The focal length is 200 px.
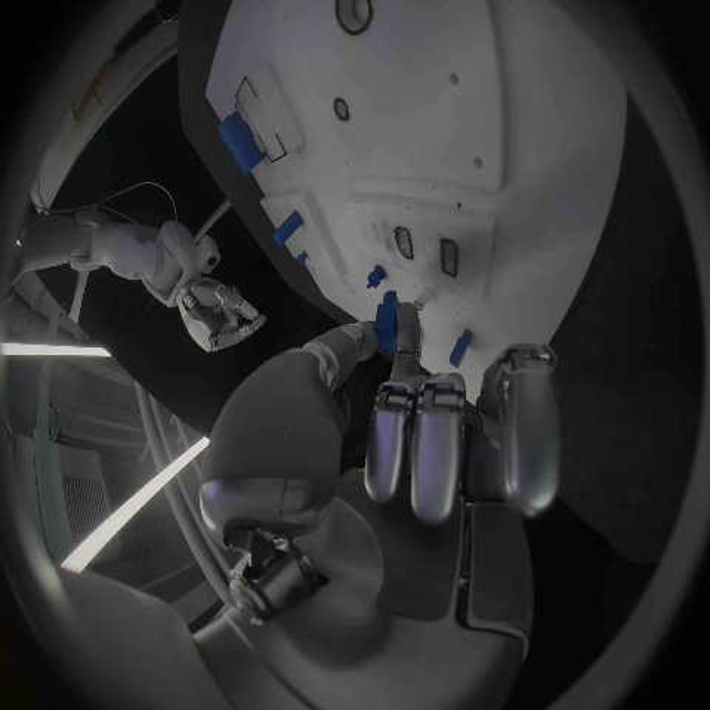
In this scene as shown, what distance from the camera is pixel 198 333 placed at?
0.949 feet

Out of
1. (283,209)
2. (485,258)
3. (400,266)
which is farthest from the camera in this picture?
(283,209)

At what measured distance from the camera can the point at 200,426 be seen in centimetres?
130.3

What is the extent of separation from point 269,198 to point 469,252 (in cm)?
26.4

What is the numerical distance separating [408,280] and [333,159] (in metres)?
0.10

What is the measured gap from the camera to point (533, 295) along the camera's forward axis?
3.38 inches

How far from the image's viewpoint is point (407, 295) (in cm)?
19.0

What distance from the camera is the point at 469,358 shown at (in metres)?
0.18

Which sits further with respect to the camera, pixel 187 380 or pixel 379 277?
pixel 187 380

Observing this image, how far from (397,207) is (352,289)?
0.17 m

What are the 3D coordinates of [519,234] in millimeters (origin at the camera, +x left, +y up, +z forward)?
(-81, 49, 72)

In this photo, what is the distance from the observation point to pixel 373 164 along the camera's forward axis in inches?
3.94

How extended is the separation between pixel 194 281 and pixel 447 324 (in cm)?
38.8

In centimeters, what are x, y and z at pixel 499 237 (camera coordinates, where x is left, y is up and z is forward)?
(-7.6, 5.1, 8.3)

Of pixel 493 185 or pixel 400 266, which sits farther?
pixel 400 266

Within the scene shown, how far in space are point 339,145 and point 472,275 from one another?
110 millimetres

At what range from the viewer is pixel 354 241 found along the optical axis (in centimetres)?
19.3

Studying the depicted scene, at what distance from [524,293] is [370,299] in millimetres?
192

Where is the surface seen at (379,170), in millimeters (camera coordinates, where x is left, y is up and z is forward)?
(-14, 91, 101)

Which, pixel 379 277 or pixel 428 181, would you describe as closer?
pixel 428 181

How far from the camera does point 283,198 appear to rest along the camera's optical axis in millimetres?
203

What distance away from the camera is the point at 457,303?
0.472ft

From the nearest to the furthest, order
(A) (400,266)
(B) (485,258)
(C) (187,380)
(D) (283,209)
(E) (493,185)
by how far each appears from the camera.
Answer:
(E) (493,185), (B) (485,258), (A) (400,266), (D) (283,209), (C) (187,380)
